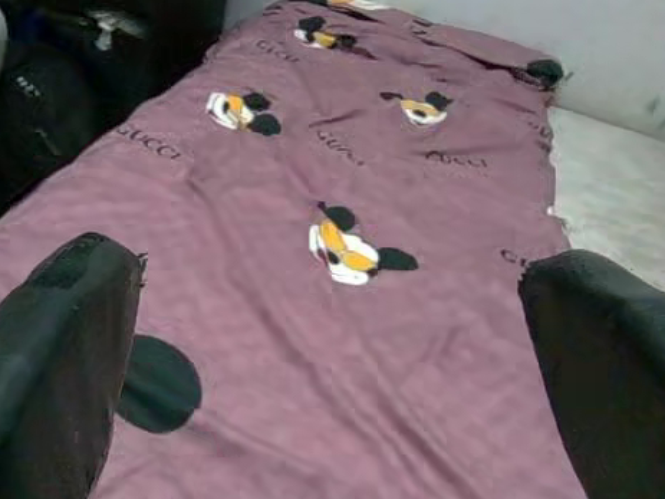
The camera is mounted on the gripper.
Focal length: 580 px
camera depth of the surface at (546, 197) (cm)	88.9
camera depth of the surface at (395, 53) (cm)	119.1
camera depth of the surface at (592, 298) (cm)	8.4
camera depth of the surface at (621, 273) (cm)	8.8
